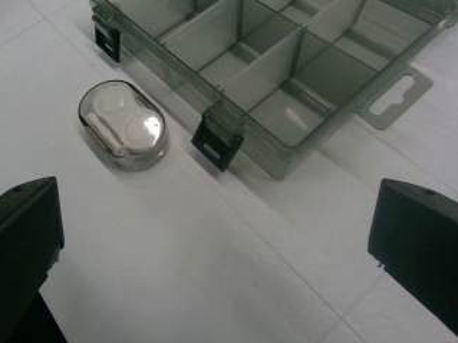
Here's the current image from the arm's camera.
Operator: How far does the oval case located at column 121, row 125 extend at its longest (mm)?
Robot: 66mm
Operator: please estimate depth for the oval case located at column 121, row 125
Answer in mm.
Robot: 186mm
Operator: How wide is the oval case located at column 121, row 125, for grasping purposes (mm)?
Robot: 39mm
